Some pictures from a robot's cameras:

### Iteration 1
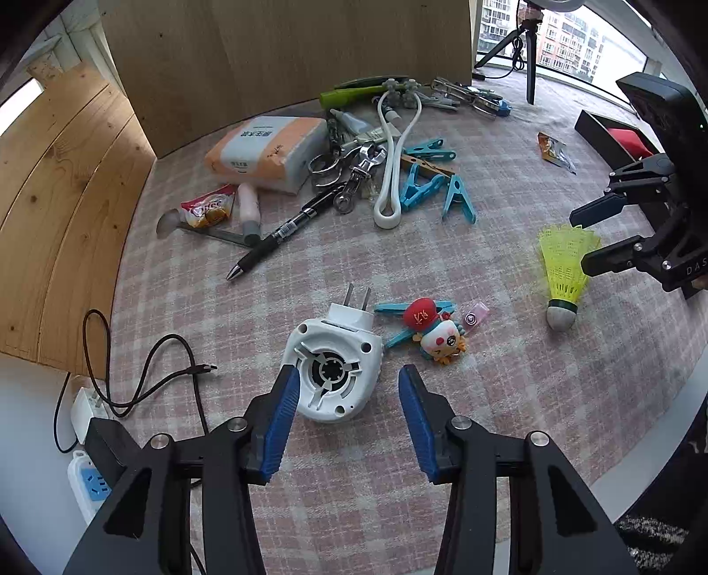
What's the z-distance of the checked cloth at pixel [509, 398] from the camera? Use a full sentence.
Relative to the camera, the checked cloth at pixel [509, 398] sits at a depth of 16.0 centimeters.
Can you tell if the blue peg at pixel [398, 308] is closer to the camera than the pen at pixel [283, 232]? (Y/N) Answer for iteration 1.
Y

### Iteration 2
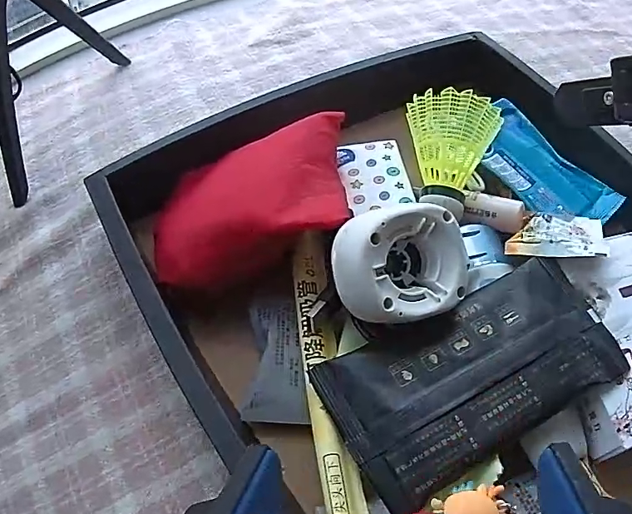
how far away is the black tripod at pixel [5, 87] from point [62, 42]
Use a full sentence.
The straight-line distance between point [62, 42] and the black tripod at pixel [5, 87] is 17.4 centimeters.
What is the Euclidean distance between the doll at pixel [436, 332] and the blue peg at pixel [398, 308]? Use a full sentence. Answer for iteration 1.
A string stretched from the doll at pixel [436, 332] to the blue peg at pixel [398, 308] would measure 3.2 centimeters.

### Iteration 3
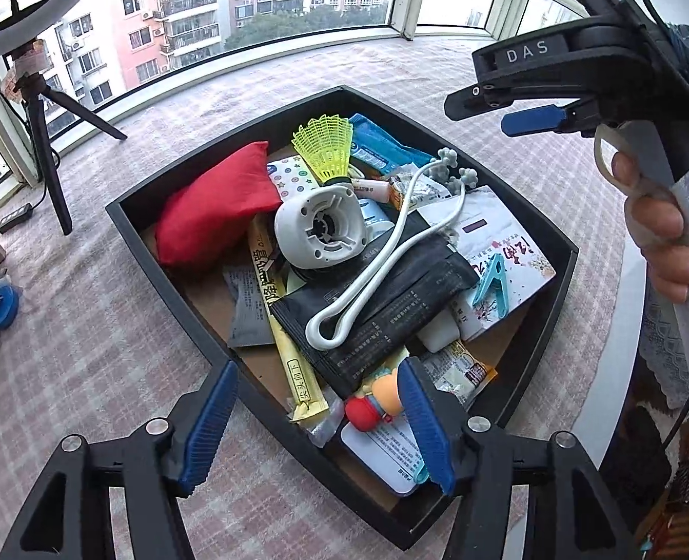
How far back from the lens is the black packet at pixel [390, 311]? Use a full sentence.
Seen from the camera, the black packet at pixel [390, 311] lies at a depth of 20.7 centimeters.
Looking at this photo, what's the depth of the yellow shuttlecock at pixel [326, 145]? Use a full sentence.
Seen from the camera, the yellow shuttlecock at pixel [326, 145] lies at a depth of 27.1 centimeters.
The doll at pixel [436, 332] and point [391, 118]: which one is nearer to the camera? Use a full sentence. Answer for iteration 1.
Looking at the doll at pixel [436, 332] and point [391, 118], the camera sits closer to the doll at pixel [436, 332].
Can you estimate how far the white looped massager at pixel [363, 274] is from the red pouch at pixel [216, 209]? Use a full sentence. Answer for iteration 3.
The actual distance between the red pouch at pixel [216, 209] and the white looped massager at pixel [363, 274] is close to 11.5 centimeters.
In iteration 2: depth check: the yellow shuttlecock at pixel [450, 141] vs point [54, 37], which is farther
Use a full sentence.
Of the two, the yellow shuttlecock at pixel [450, 141] and point [54, 37], the farther is point [54, 37].
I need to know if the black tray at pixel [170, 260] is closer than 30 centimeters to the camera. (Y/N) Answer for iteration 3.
Y
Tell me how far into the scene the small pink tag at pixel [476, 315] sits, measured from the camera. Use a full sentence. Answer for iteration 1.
From the lens, the small pink tag at pixel [476, 315] is about 18.3 centimeters away.
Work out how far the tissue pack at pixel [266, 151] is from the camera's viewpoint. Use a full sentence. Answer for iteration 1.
The range from the camera to the tissue pack at pixel [266, 151] is 21.0 centimeters.
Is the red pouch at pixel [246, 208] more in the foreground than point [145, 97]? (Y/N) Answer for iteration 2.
Y
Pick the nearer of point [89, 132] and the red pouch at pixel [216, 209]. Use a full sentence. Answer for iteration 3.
Between point [89, 132] and the red pouch at pixel [216, 209], the one that comes first in depth is the red pouch at pixel [216, 209].
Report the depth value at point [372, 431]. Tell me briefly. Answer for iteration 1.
The distance from the camera to point [372, 431] is 16.3 centimeters.
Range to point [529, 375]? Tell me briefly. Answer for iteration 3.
The camera depth at point [529, 375] is 19.7 centimeters.
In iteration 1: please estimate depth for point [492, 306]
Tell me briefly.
The camera is separated from point [492, 306] by 18.8 centimeters.
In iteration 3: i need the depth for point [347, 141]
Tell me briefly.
Point [347, 141] appears at a camera distance of 27.4 centimeters.
